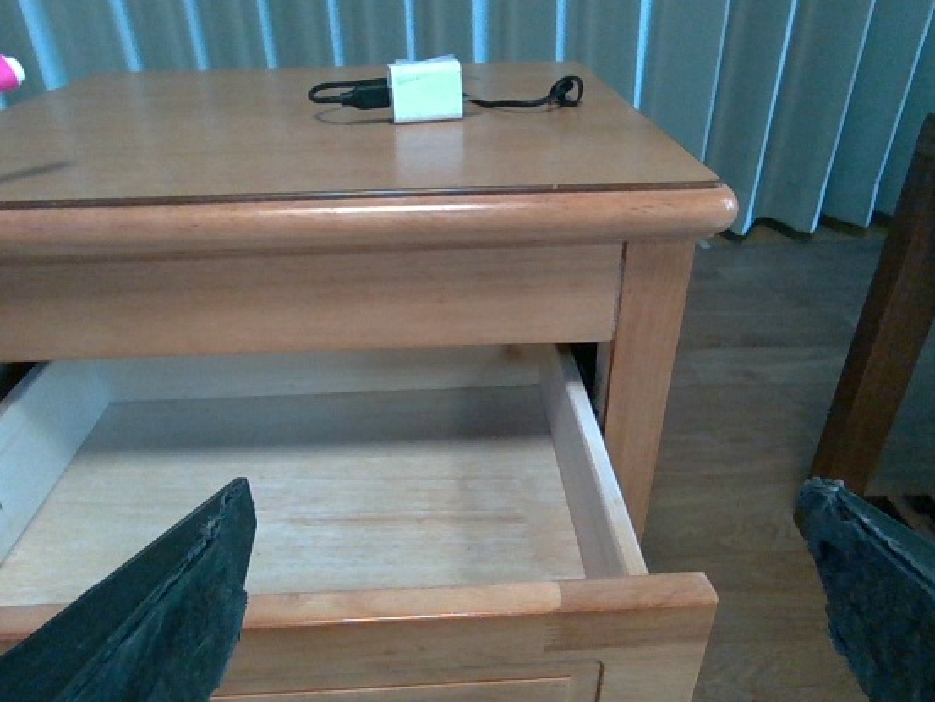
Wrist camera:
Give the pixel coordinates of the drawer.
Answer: x=310, y=489
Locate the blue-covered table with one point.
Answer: no blue-covered table in view
